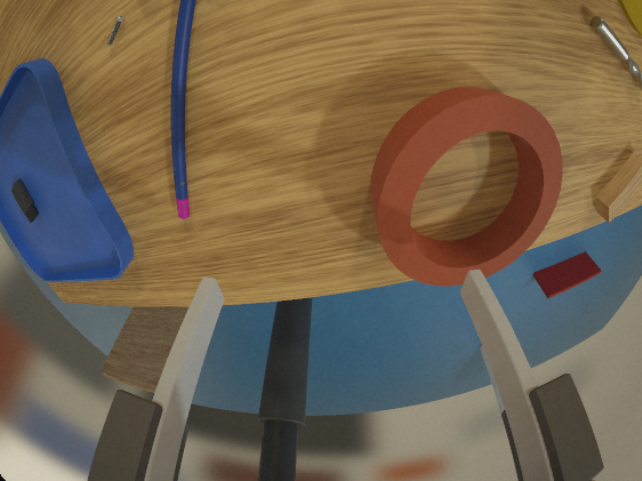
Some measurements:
Please tell me how far I should go up or down in the gripper's own frame to center on the tray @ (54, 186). In m, please.
0.033 up
Work out where to send the fingers, relative to themselves, to reach the pen. In m, please.
0.073 left, 0.079 up, 0.039 forward
how should u move the fingers to reach the block (side, height, depth)
In m, please.
0.218 right, 0.037 up, 0.038 forward
